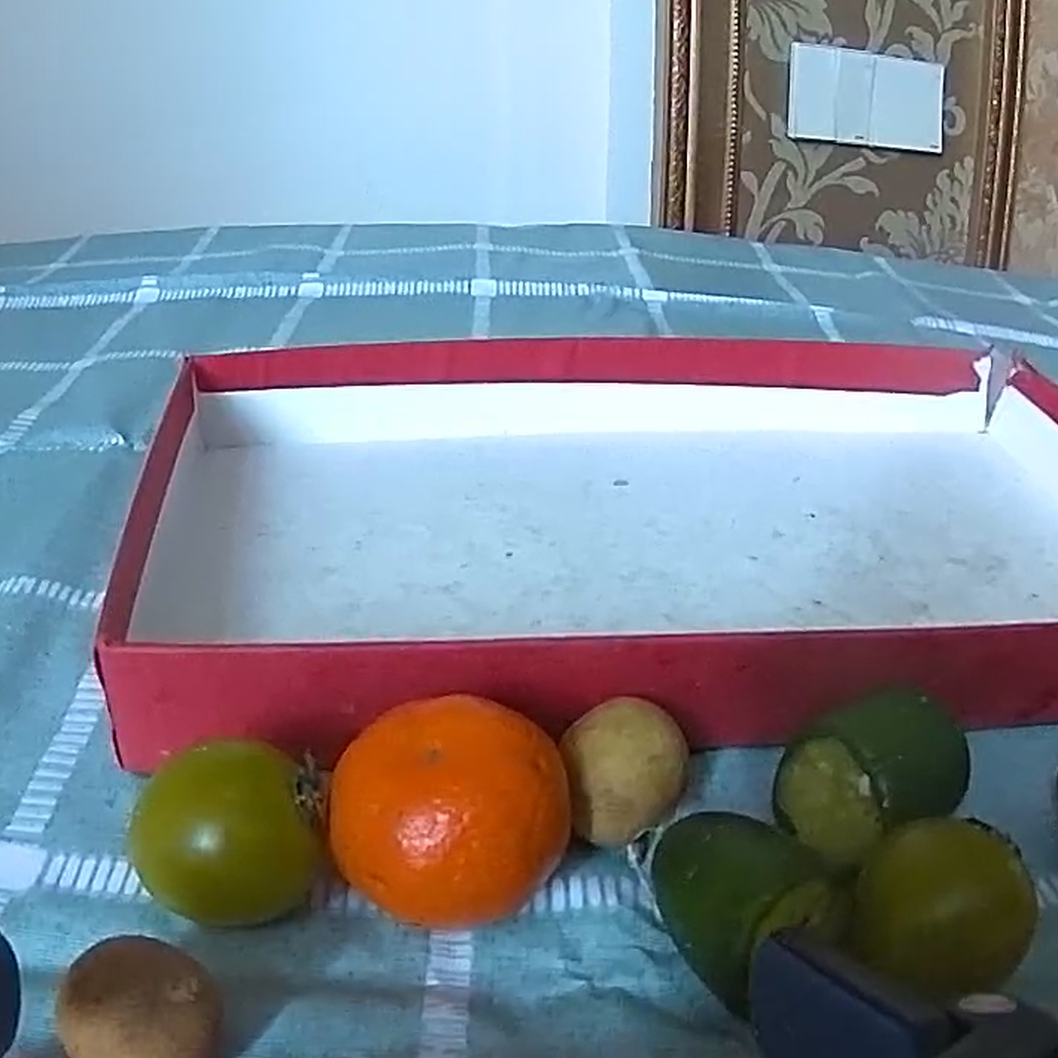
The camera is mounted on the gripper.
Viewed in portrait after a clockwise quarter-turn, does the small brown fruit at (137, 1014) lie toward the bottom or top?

Top

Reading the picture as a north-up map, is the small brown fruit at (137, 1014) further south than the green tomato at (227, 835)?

Yes

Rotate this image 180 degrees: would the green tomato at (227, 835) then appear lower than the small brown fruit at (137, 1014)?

Yes

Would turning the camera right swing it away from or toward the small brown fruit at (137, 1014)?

Away from

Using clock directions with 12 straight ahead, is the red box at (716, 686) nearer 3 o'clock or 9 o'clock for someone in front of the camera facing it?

9 o'clock

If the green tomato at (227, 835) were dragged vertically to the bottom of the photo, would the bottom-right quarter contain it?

No

